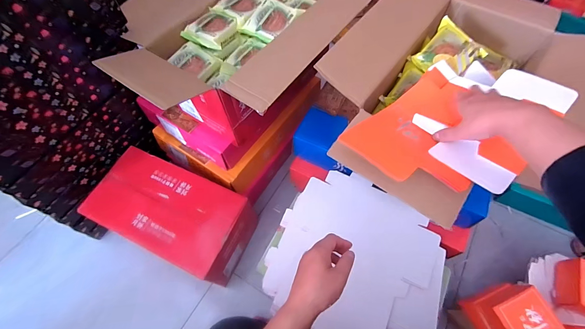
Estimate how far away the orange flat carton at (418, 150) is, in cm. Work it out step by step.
Opposite edges: (338, 140), (577, 93)
Actual span ≈ 38.4 cm
Span in the image = √((577 - 338)² + (140 - 93)²) = 244 px
Focal length ≈ 270 px
Distance = focal length · actual span / span in the image = 270 · 38.4 / 244 = 42.5 cm
